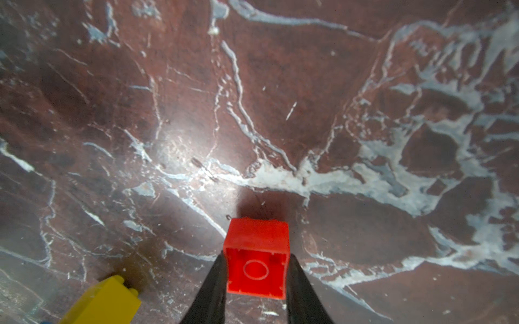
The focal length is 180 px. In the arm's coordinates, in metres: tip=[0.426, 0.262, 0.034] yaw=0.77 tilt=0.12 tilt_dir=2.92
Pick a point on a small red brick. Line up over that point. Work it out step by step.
Small red brick: pixel (257, 263)
Where the gripper would land: (256, 262)
Gap right in the image: about 0.001 m
Gap up in the image: about 0.002 m
Image right, in the arm's axes = (cos(yaw), sin(yaw)) = (cos(0.77), sin(0.77)) = (0.718, 0.696)
Image up, in the arm's axes = (-sin(yaw), cos(yaw)) = (-0.696, 0.718)
Move = gap right * image right + gap up * image up = 0.001 * (0.718, 0.696) + 0.002 * (-0.696, 0.718) = (-0.001, 0.002) m
New position = tip + move = (0.426, 0.262) + (-0.001, 0.002) = (0.425, 0.264) m
Distance to move = sqrt((-0.001)^2 + 0.002^2) = 0.002 m
Lined up before moving (within 0.02 m)? 0.002 < 0.02, so yes
